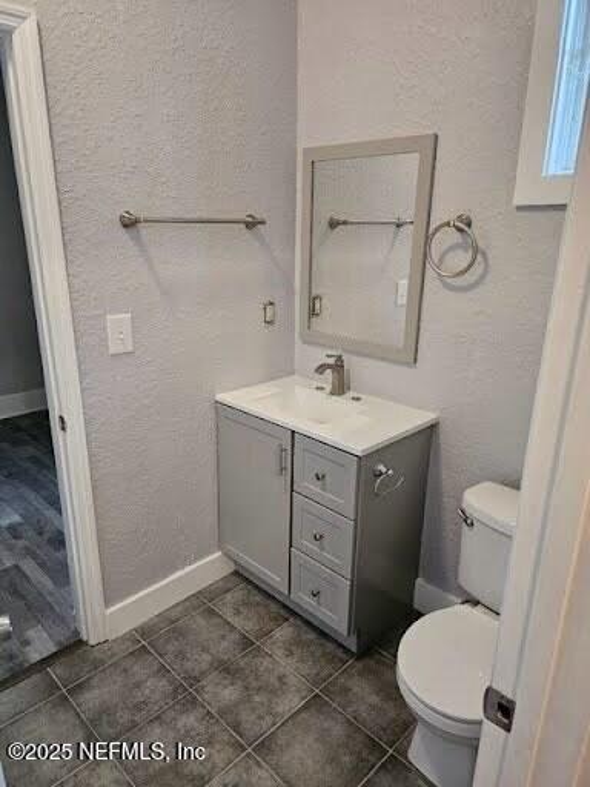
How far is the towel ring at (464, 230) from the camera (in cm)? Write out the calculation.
Endpoints: (457, 214), (457, 278)
Real size: about 21.6 cm
Apparent size = 278 - 214 = 64 px
Focal length: about 520 px
Distance = focal length * real size / apparent size = 520 * 21.6 / 64 = 175.5 cm
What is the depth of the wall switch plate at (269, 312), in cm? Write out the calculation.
Endpoints: (269, 300), (269, 326)
Real size: about 11.3 cm
Apparent size = 326 - 300 = 26 px
Distance = focal length * real size / apparent size = 520 * 11.3 / 26 = 226.0 cm
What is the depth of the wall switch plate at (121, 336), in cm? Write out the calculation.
Endpoints: (118, 313), (121, 354)
Real size: about 14.3 cm
Apparent size = sqrt((121 - 118)^2 + (354 - 313)^2) = 41 px
Distance = focal length * real size / apparent size = 520 * 14.3 / 41 = 181.4 cm
